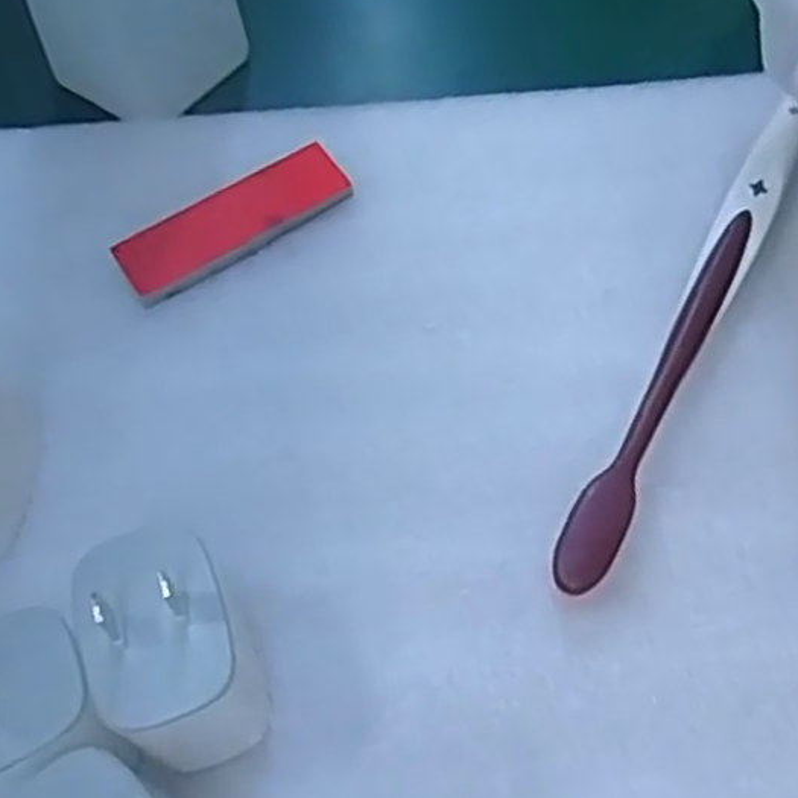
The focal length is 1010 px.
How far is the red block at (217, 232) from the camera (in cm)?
31.5
